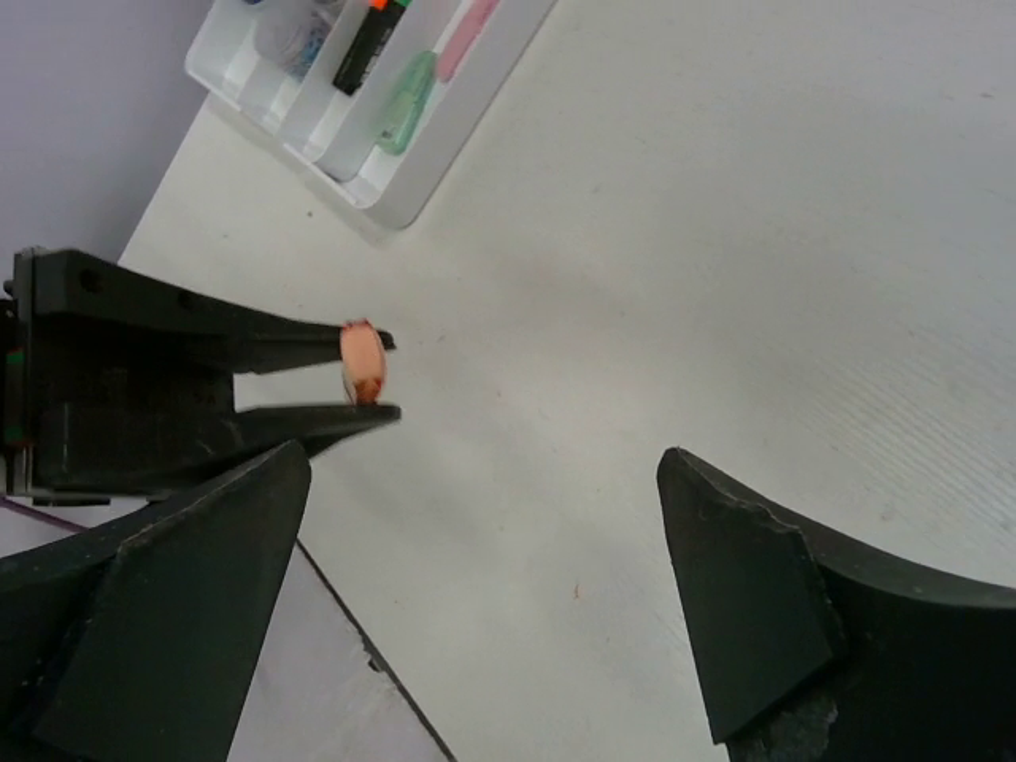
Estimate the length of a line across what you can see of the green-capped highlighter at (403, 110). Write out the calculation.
Real size ≈ 8.6 cm
Endpoints: (387, 151), (428, 51)
Apparent size = √((428 − 387)² + (151 − 51)²) = 108 px
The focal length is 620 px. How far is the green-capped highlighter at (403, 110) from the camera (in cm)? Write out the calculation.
Depth = focal length × real size ÷ apparent size = 620 × 8.6 ÷ 108 = 49.4 cm
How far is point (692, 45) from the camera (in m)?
0.393
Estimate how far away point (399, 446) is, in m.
0.464
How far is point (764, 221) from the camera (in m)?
0.355
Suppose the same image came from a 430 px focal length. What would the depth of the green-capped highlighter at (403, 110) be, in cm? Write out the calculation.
Depth = focal length × real size ÷ apparent size = 430 × 8.6 ÷ 108 = 34.2 cm
